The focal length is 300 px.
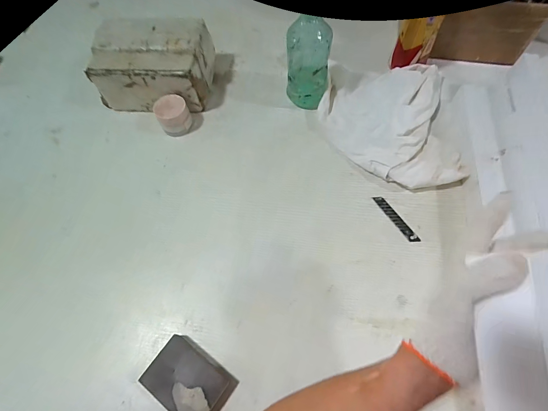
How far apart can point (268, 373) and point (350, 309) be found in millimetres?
148

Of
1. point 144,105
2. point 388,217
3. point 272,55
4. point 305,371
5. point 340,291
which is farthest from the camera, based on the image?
point 272,55

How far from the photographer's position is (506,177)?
18.51 inches

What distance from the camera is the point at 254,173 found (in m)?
0.564

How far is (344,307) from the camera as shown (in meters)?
0.440

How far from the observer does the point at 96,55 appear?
575mm

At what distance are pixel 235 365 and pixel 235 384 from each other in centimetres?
2.3

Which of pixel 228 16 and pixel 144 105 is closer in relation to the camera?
pixel 144 105

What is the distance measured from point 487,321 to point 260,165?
1.395 feet

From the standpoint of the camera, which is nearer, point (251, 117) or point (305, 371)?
point (305, 371)

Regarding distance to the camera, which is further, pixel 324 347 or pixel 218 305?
pixel 218 305

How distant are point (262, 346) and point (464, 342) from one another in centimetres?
26.6

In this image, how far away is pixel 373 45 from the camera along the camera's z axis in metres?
0.702

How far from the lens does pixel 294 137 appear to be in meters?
0.593

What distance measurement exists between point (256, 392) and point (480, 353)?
281 mm

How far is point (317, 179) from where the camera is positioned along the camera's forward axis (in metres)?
0.544

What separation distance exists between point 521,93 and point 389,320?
18.16 inches

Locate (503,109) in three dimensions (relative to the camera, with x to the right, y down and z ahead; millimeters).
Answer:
(409, -170, 526)

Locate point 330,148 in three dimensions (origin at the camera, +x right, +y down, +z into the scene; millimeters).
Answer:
(107, -108, 565)

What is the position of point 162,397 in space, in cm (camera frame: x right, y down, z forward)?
(-14.4, 24.8, 38.2)

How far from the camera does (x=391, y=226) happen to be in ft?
1.611

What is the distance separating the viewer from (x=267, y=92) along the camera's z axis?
64.4cm

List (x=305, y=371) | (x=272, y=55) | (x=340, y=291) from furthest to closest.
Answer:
(x=272, y=55), (x=340, y=291), (x=305, y=371)
